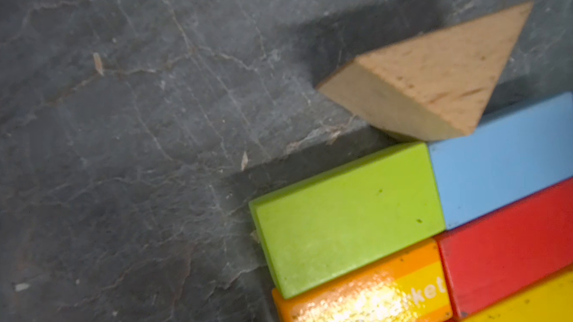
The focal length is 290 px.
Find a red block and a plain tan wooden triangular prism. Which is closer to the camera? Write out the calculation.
Red block: at (516, 245), depth ≈ 10.3 cm
Plain tan wooden triangular prism: at (427, 85), depth ≈ 7.9 cm
Comparison: 7.9 < 10.3
Closer to the camera: plain tan wooden triangular prism
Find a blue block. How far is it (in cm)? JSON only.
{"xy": [507, 156], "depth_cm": 10.0}
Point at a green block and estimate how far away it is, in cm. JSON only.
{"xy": [347, 217], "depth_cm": 9.2}
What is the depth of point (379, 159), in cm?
9.2
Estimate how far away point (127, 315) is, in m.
0.096
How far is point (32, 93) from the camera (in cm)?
8.7
